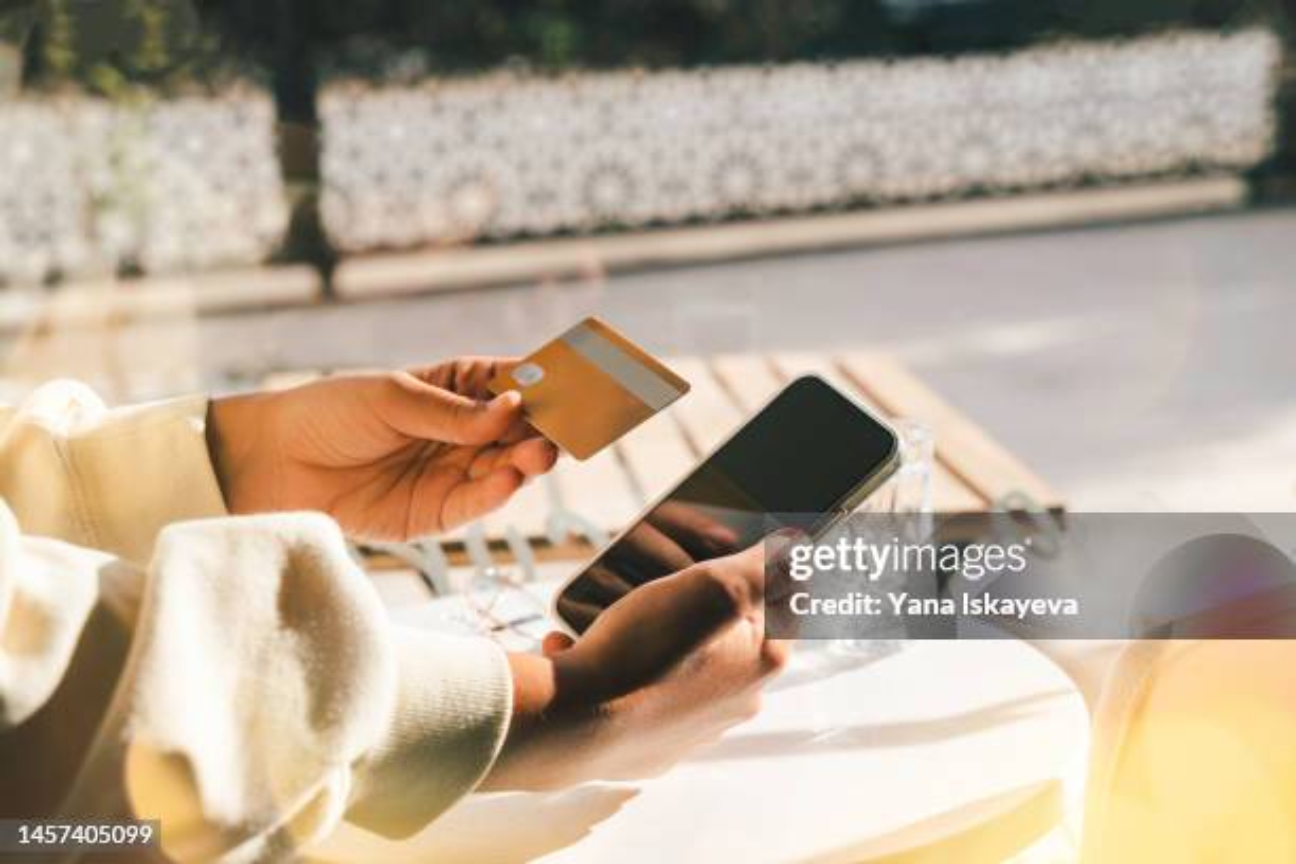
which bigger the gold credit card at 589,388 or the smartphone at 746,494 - The smartphone.
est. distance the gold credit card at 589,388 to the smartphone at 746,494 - 7.8 centimeters.
